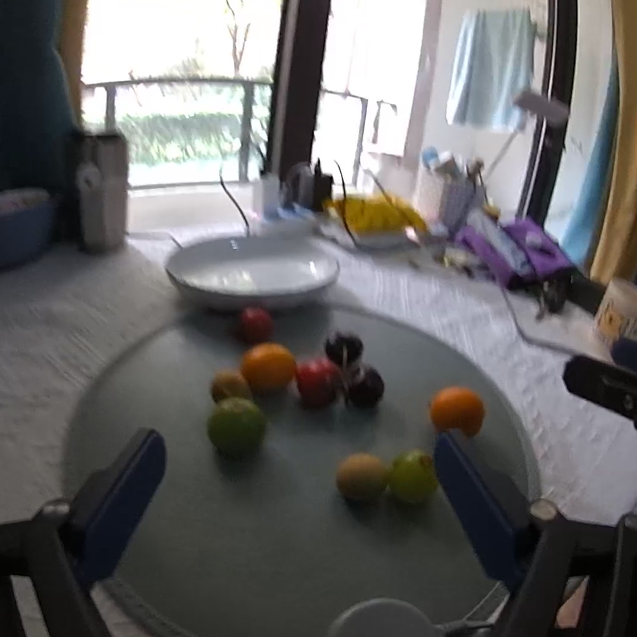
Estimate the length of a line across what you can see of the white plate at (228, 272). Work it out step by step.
True size ≈ 17.1 cm
Edges: (168, 273), (338, 271)
Apparent size = √((338 − 168)² + (273 − 271)²) = 170 px
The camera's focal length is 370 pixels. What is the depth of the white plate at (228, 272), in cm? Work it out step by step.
Distance from the camera = focal length × true size / apparent size = 370 × 17.1 / 170 = 37.2 cm
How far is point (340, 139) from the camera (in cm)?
206.4
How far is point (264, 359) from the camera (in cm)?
22.9
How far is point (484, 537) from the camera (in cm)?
7.2
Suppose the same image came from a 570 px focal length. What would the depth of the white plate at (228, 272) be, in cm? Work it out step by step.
Distance from the camera = focal length × true size / apparent size = 570 × 17.1 / 170 = 57.3 cm
